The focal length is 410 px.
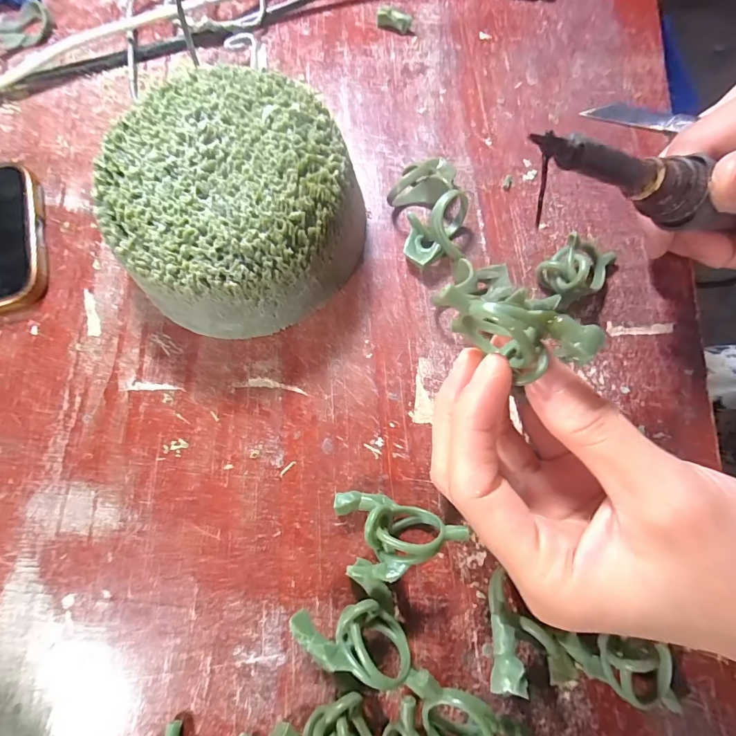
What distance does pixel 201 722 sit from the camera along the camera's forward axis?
0.15 metres

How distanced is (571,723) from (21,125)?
0.38 metres

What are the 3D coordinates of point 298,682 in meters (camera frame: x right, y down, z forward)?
(-0.026, 0.119, 0.154)

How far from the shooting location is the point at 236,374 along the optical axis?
18.4 centimetres

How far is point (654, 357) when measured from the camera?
179 mm

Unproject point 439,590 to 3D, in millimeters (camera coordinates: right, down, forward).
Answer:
(28, 87, 160)

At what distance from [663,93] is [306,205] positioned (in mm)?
203

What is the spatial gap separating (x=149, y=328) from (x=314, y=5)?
208 millimetres

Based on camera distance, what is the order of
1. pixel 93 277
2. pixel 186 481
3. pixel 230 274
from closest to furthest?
pixel 230 274
pixel 186 481
pixel 93 277

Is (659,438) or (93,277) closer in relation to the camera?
(659,438)

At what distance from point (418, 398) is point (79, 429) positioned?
150 millimetres

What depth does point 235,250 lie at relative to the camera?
0.15 m

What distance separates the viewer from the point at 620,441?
0.374 feet

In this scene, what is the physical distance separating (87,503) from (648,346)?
252 mm

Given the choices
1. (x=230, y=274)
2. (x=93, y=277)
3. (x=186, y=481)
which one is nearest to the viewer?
(x=230, y=274)

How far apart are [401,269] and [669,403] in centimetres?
12.9

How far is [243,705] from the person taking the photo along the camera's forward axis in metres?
0.15

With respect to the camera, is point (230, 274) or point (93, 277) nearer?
point (230, 274)

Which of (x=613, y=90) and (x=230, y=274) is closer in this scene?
(x=230, y=274)

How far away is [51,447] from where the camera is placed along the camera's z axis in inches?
7.05

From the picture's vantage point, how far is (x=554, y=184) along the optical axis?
7.97 inches

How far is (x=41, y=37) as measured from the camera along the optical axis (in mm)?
234

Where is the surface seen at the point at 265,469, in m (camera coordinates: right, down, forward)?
(-0.043, 0.043, 0.174)
